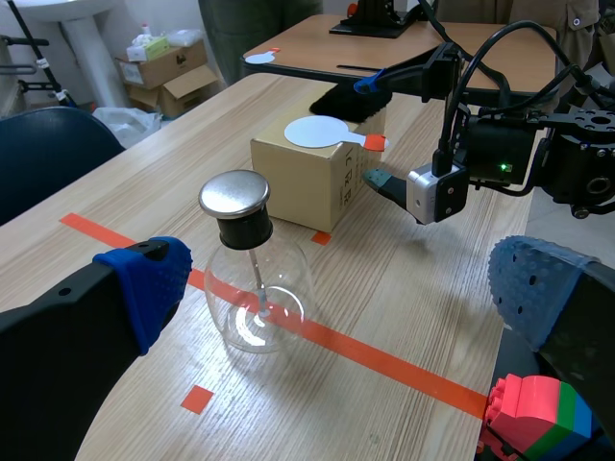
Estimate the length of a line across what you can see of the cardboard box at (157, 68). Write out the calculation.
Physical size ≈ 48.2 cm
Edge pixels: (122, 76), (205, 58)
Size in the image = √((205 − 122)² + (76 − 58)²) = 85 px
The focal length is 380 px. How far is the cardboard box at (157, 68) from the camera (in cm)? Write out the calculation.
Distance = focal length × physical size / size in the image = 380 × 48.2 / 85 = 215.5 cm
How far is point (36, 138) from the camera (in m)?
0.56
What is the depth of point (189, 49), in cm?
213.7
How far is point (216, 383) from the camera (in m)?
0.32
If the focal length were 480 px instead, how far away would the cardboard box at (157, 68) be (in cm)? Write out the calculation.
Distance = focal length × physical size / size in the image = 480 × 48.2 / 85 = 272.2 cm
